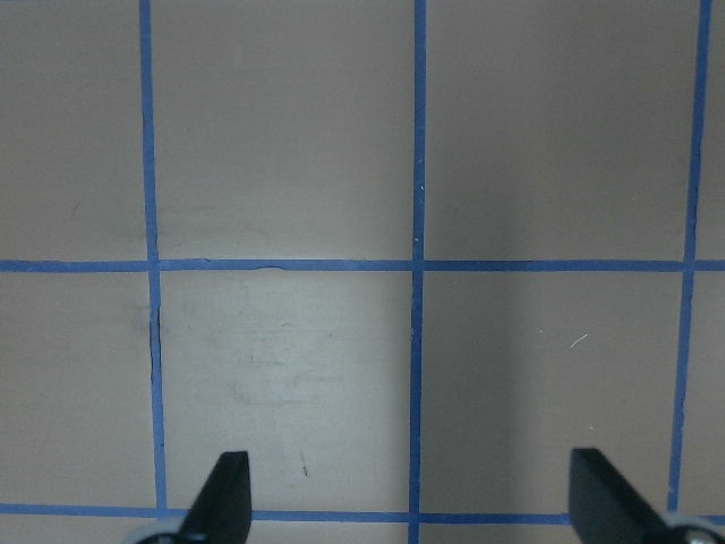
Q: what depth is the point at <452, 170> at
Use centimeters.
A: 46.2
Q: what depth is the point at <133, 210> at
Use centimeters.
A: 47.2
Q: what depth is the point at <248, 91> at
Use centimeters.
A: 46.0
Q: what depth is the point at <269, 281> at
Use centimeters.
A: 47.5
